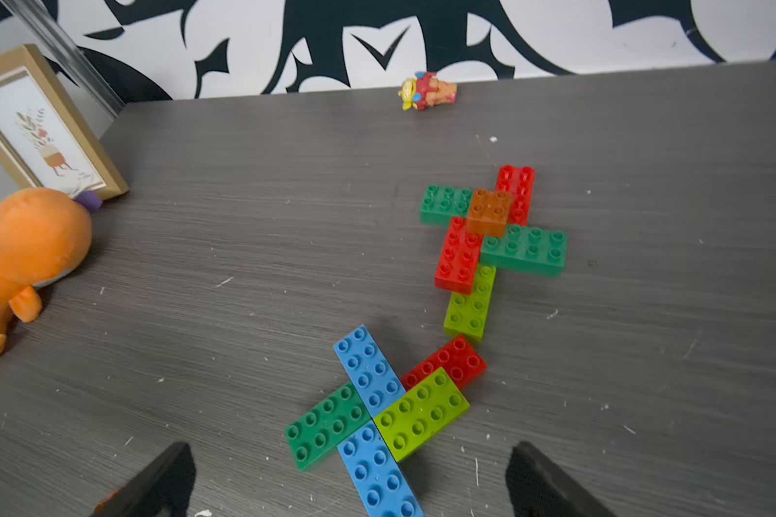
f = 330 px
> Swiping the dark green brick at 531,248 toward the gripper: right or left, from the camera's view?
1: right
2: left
2
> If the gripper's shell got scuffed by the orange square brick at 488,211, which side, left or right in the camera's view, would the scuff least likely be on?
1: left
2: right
1
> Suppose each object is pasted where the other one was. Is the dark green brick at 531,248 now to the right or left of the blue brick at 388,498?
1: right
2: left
2
